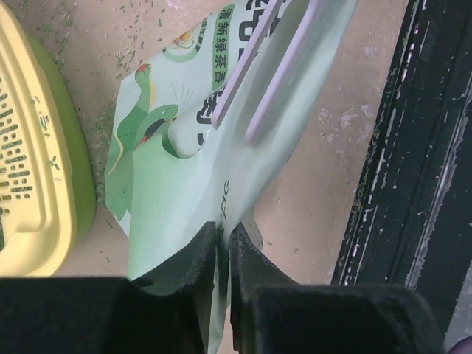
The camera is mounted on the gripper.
> Check whether the pale-green litter bag seen at (174,169) sits less than 20 mm away from the jaw tips. Answer in JSON.
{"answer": false}
> Distance from the jaw tips to the yellow litter box seen at (46,182) along the approach axis in mm? Answer in JSON.
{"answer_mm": 81}
> Please report the left/right offset of the yellow litter box seen at (46,182) from the gripper. In mm, please. Answer in JSON. Count right as positive.
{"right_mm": -156}
